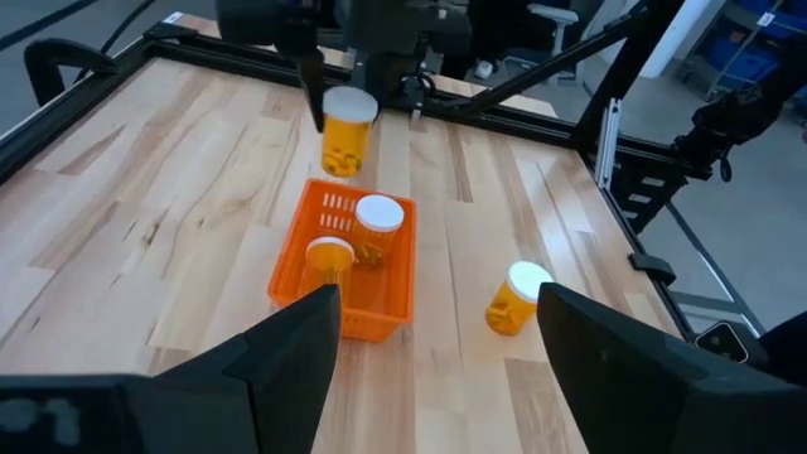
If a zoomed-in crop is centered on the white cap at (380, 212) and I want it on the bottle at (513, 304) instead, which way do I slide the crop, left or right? Right
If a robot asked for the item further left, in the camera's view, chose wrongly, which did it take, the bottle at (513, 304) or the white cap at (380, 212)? The bottle
